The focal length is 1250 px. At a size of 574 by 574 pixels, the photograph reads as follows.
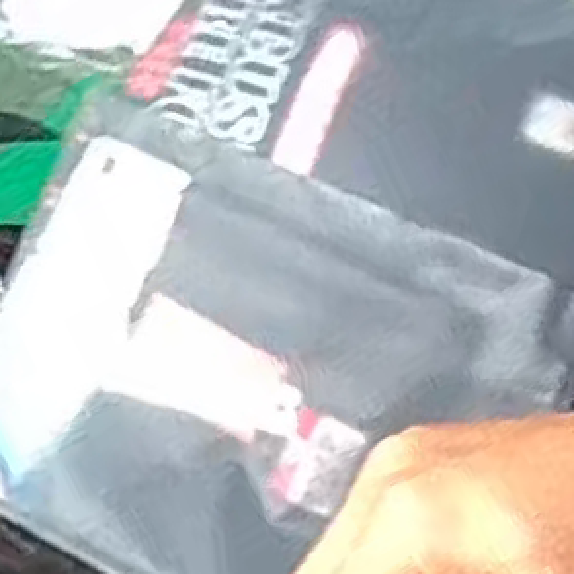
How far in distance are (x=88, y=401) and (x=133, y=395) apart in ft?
0.091

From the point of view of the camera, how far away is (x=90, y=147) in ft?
2.457

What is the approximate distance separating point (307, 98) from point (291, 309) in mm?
127

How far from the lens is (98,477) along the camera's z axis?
2.296 ft

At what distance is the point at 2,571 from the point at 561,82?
1.331ft

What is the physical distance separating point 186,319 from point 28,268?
0.358ft

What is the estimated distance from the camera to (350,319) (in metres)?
0.661

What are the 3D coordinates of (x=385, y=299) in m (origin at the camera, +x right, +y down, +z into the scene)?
(0.052, 0.007, 0.651)

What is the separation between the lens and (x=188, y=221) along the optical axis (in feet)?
2.341

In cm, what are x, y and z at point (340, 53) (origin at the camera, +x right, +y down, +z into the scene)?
(3.1, -13.4, 72.6)

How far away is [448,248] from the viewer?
656 millimetres

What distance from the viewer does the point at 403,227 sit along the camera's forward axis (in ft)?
2.199

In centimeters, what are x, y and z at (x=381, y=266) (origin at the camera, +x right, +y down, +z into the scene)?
(5.0, -1.1, 65.9)

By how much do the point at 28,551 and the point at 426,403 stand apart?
23.4 cm

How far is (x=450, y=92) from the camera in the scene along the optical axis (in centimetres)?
70.6

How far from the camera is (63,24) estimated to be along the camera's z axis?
0.975m

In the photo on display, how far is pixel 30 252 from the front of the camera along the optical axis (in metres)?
0.755

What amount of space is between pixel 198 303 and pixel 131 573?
0.502 ft
